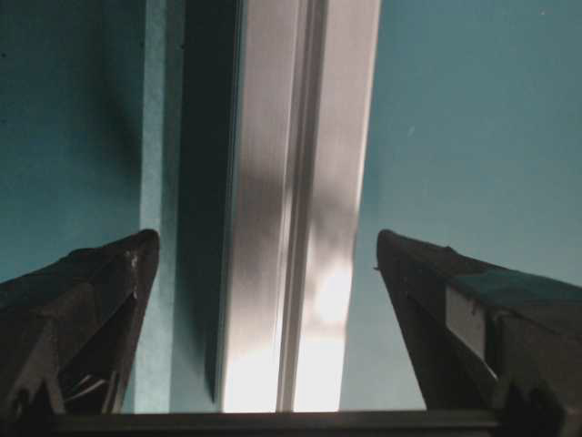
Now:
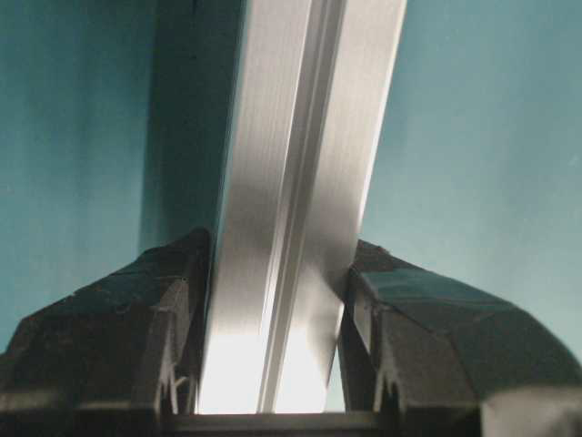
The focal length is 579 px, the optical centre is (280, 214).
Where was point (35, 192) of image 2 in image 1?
out of view
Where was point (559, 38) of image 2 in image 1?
out of view
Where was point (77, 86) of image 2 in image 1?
out of view
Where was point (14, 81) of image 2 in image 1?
out of view
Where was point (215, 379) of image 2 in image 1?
out of view
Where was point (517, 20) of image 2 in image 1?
out of view
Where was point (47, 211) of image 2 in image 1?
out of view
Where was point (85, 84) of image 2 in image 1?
out of view
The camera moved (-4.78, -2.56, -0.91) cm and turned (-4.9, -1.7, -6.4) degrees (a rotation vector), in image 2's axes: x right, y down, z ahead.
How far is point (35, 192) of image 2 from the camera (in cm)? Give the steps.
Same point in image 1: out of view, so can't triangulate
Depth ≈ 19.0 cm
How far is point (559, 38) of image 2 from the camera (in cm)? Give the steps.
Same point in image 1: out of view, so can't triangulate
Depth ≈ 18.1 cm
